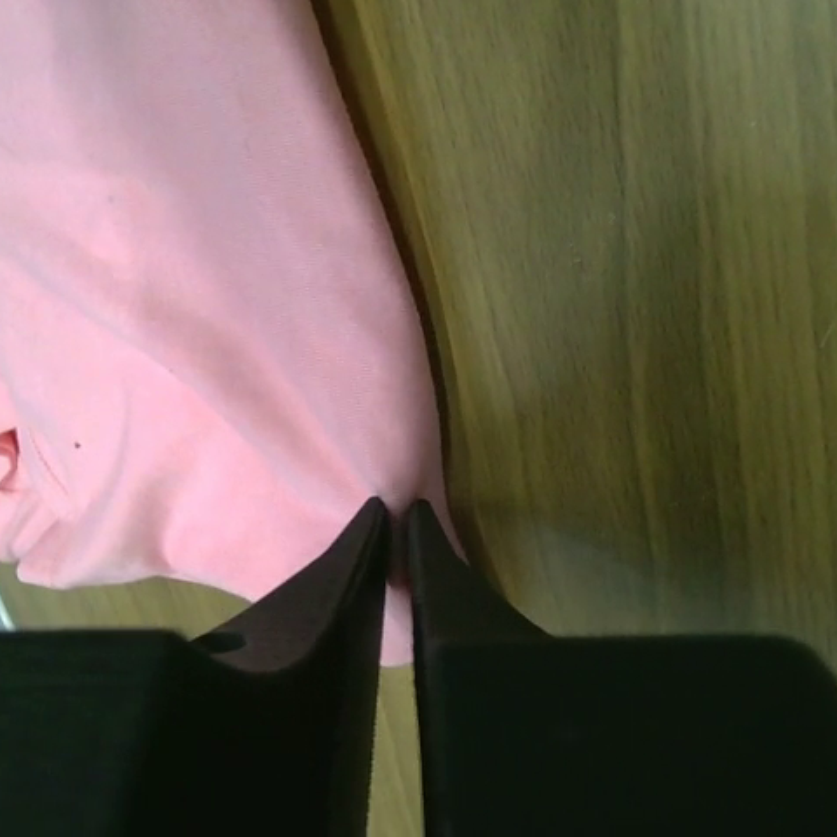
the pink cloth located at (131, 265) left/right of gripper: Left
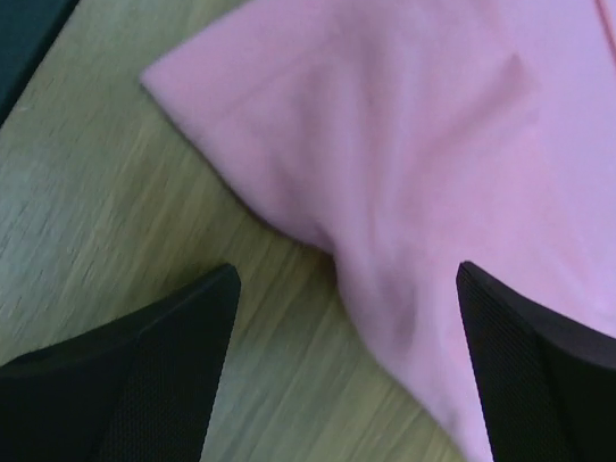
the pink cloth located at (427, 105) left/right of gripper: Right
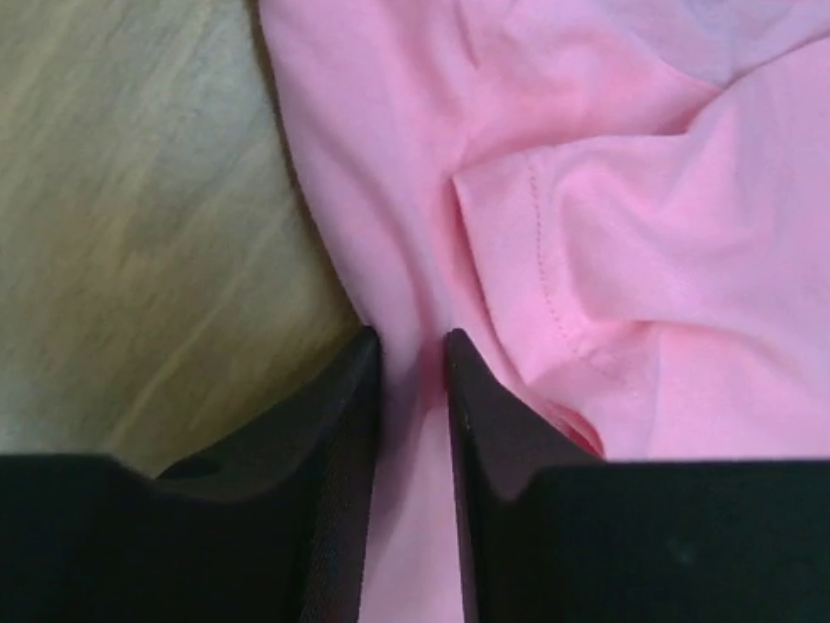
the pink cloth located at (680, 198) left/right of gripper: Right
